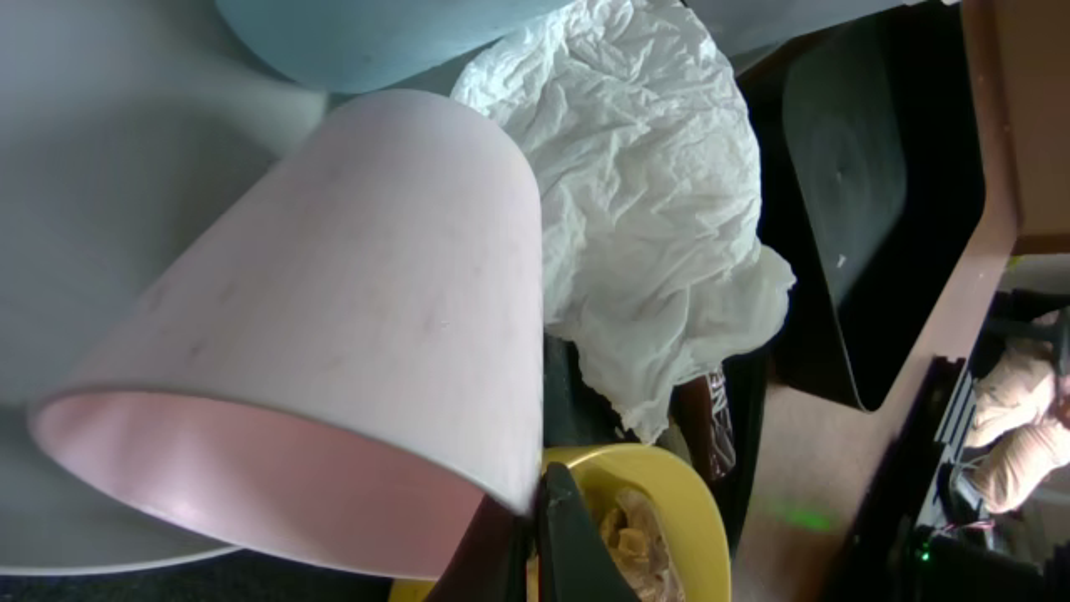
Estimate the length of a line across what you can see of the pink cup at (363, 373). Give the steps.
Physical span: about 9.8 cm
Edge pixels: (203, 534), (538, 199)
Span in the image = sqrt((538 - 203)^2 + (534 - 199)^2) = 474 px
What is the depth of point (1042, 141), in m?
0.606
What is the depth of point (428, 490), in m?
0.118
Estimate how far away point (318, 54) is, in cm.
12.7
